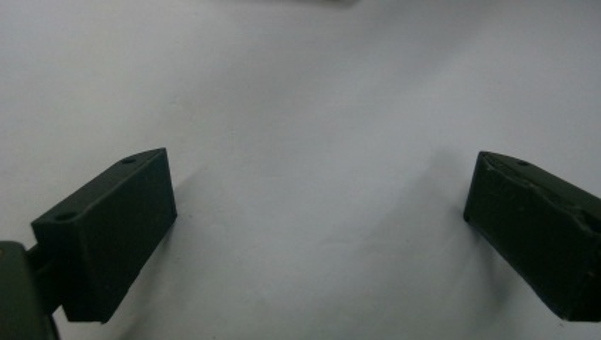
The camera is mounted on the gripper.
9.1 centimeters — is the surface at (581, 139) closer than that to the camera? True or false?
false

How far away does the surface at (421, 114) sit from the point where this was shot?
Roughly 11.7 centimeters.

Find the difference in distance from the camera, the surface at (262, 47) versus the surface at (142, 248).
The gap is 5.4 centimeters.

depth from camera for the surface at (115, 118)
The surface at (115, 118) sits about 11.1 centimeters away.

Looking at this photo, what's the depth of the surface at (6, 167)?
I'd say 10.3 centimeters.

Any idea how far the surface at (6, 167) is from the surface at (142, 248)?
About 7.1 centimeters apart.

